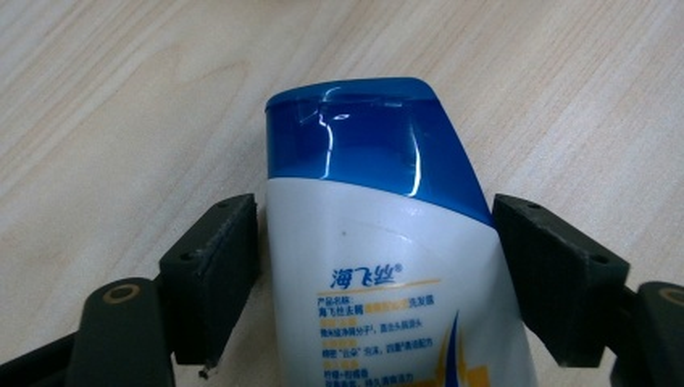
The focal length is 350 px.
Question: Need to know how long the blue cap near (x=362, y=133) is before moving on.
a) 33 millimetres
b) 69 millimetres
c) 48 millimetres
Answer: c

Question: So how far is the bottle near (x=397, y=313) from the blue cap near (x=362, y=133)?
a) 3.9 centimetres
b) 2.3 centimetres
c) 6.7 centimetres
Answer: a

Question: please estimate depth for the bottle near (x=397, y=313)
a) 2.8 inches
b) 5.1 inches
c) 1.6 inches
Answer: a

